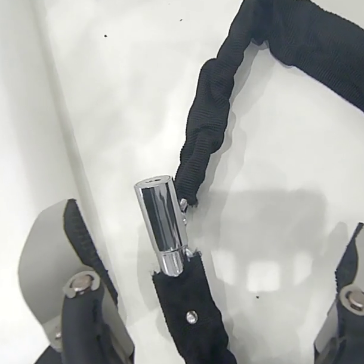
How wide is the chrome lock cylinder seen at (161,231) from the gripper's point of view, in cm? 1.8 centimeters
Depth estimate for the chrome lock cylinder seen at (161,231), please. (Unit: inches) 5.4 inches
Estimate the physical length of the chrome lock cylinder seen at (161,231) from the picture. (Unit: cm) 4.8 centimeters
